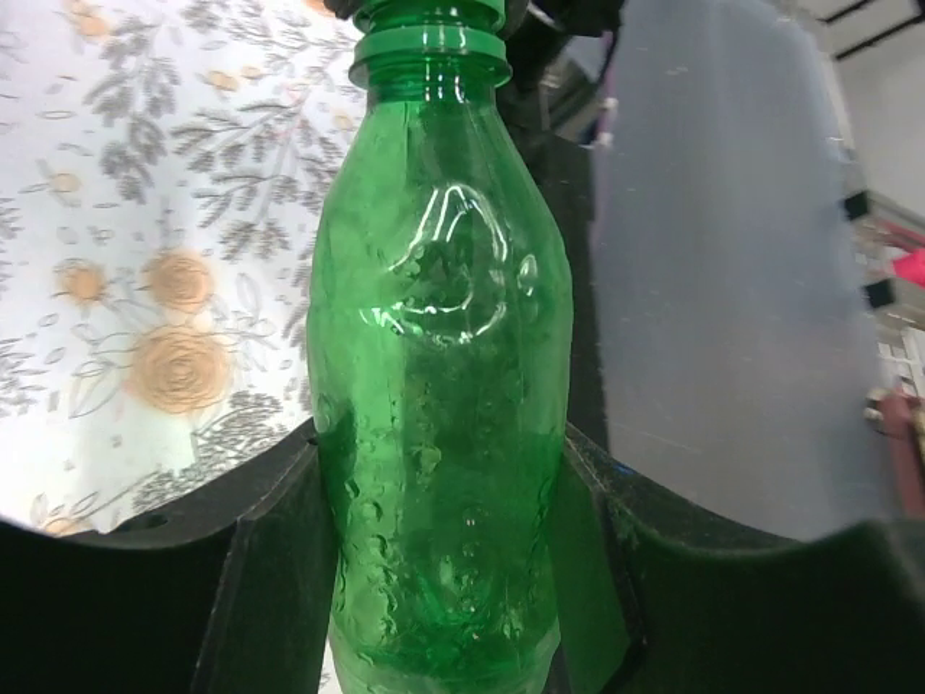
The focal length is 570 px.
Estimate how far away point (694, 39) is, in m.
0.57
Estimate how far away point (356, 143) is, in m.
0.11
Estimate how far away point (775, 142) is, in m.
0.59
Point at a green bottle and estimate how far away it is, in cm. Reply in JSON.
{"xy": [441, 311], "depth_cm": 9.6}
